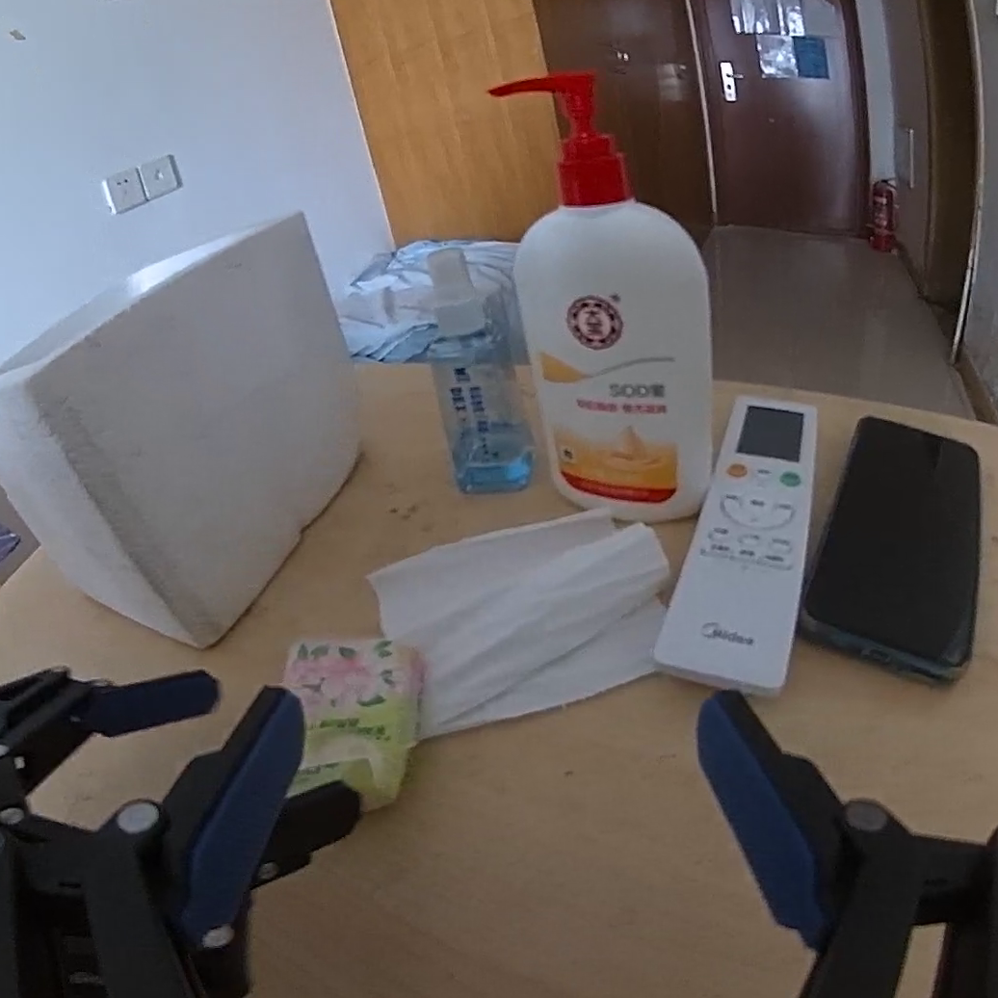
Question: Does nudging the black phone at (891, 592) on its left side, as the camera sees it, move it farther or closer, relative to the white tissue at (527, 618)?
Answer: farther

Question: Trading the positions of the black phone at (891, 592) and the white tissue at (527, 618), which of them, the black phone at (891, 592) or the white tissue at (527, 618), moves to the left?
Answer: the black phone

